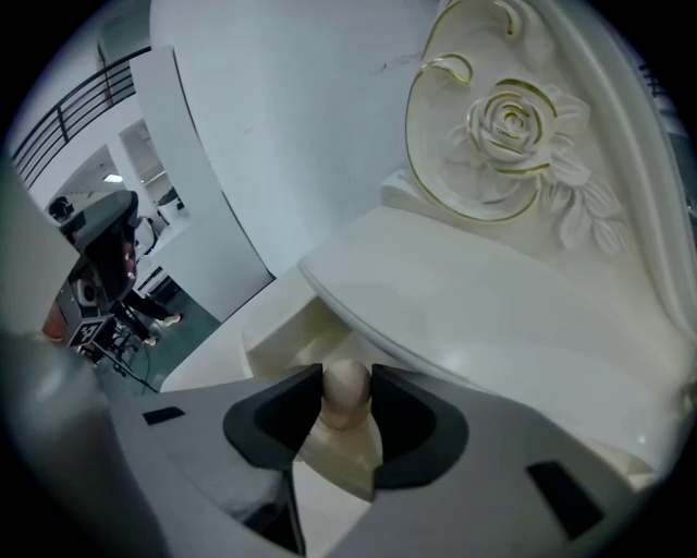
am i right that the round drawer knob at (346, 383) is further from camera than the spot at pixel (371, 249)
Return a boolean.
False
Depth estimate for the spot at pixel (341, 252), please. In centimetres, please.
14.5 cm
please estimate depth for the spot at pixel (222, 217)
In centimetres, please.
89.8 cm
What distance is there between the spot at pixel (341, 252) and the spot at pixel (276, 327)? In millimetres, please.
87 mm
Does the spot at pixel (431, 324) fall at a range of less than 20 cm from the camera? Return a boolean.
True
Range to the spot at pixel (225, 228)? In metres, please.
0.949 m
